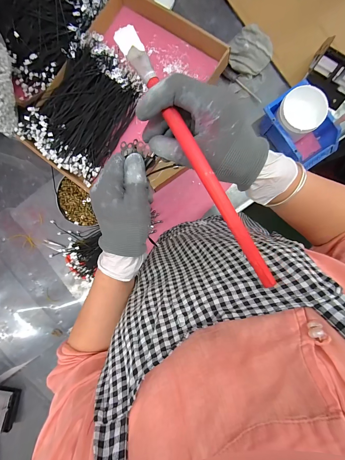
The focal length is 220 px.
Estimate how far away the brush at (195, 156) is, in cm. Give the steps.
Edge pixels: (120, 28), (266, 287)
Physical span parallel to the image plane ~ 27.3 cm
Span in the image = sqrt((266 - 120)**2 + (287 - 28)**2) = 297 px
Distance from the camera = focal length * physical span / span in the image = 220 * 27.3 / 297 = 20.2 cm
